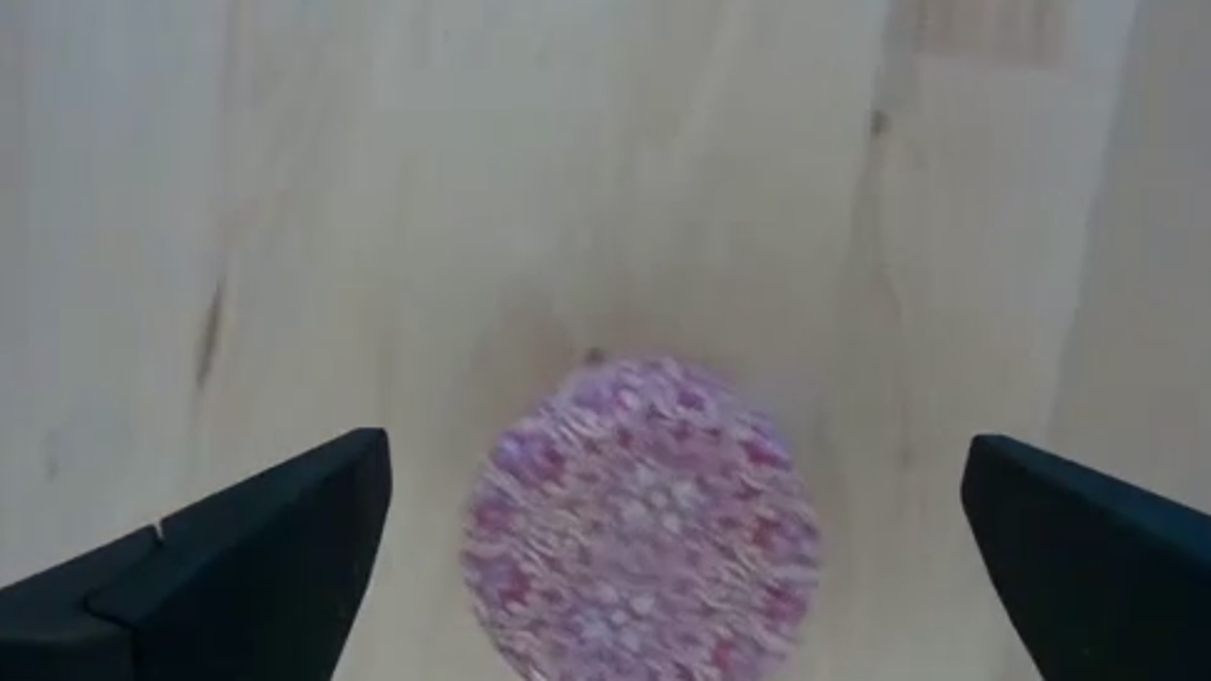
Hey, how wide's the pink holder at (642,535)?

Approximately 6.1 cm

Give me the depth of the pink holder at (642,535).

Approximately 13.6 cm

